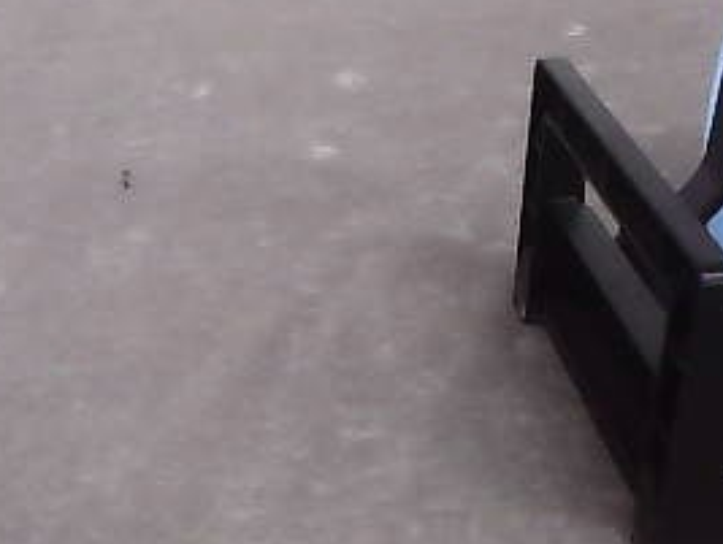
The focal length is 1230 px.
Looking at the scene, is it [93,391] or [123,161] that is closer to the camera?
[93,391]

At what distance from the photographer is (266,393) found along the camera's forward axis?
37.3 centimetres

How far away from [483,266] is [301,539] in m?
0.151

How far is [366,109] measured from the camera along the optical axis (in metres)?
0.554

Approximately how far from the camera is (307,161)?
1.678ft

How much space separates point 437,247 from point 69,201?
0.149m

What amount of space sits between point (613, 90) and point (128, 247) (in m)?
0.236

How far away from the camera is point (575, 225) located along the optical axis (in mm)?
363

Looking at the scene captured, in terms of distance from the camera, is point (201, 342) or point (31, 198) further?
point (31, 198)

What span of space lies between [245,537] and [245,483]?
2.2cm

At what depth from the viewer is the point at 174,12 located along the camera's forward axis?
0.672 metres

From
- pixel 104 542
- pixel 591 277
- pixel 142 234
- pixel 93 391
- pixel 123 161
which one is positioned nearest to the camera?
pixel 104 542

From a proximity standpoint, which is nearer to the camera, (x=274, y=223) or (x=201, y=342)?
(x=201, y=342)

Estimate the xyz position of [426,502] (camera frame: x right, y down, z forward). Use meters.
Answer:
(0.017, 0.062, 0.331)

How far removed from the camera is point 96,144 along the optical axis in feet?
1.734

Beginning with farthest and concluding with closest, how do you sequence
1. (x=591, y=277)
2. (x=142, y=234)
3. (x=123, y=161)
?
1. (x=123, y=161)
2. (x=142, y=234)
3. (x=591, y=277)

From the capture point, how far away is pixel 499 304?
41.6 centimetres

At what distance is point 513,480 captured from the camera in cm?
33.9

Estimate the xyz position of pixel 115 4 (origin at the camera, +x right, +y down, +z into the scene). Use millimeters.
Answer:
(-138, -150, 689)

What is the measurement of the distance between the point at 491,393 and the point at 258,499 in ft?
0.273

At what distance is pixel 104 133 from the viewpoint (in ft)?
1.762

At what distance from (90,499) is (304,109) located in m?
0.268

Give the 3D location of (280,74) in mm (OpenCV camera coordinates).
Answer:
(-39, -95, 592)
